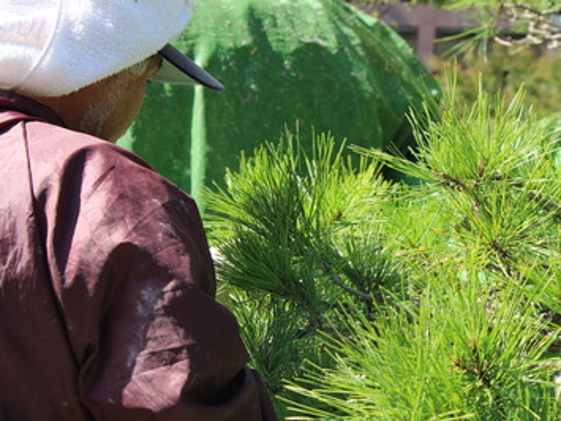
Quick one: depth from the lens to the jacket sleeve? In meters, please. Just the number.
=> 1.31
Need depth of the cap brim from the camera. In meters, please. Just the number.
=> 1.64
